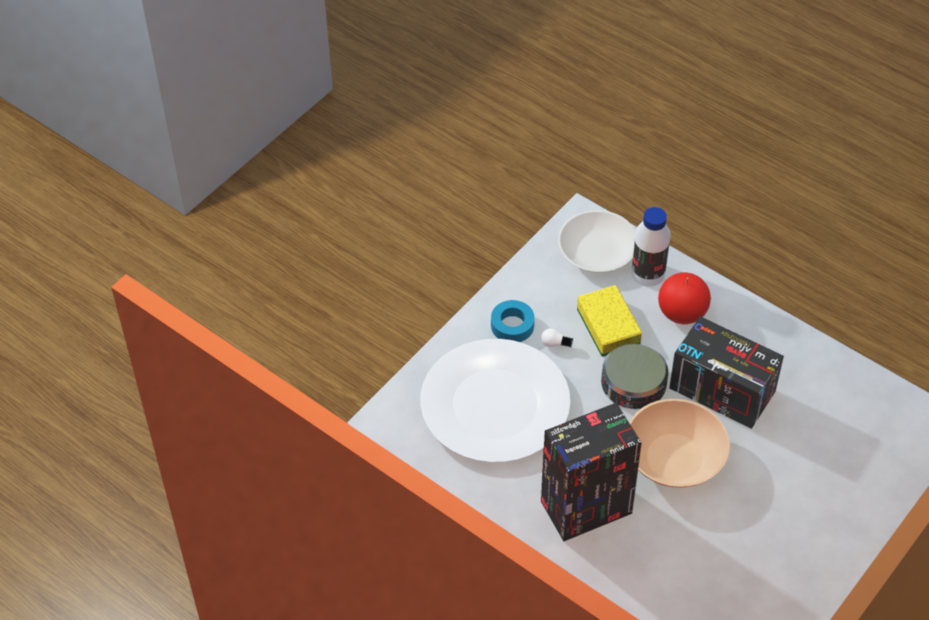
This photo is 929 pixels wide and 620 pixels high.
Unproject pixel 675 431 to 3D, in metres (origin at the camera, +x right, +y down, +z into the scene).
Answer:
(0.267, 0.154, 2.213)

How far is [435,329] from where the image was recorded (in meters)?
3.438

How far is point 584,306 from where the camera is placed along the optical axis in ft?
7.576

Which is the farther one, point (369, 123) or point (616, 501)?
point (369, 123)

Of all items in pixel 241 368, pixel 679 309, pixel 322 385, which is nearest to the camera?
pixel 241 368

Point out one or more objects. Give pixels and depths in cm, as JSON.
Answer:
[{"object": "plate", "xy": [494, 399], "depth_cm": 224.7}, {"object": "bulb", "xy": [555, 339], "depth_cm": 228.7}]

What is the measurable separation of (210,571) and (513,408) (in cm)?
44.8

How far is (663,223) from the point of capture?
228.2 cm

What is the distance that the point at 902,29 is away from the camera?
12.973 ft

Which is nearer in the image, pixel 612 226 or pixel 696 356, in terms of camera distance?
pixel 696 356

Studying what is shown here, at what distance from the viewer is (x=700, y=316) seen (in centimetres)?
223.3

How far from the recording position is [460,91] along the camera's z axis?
3.841 meters

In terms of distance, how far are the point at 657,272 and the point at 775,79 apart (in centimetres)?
163.9

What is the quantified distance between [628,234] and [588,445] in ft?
1.548

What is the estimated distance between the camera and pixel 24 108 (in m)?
3.794

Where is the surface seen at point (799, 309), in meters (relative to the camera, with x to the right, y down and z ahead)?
(0.664, -0.001, 3.462)

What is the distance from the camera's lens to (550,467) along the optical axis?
206.3 cm

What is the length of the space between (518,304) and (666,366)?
0.721 ft
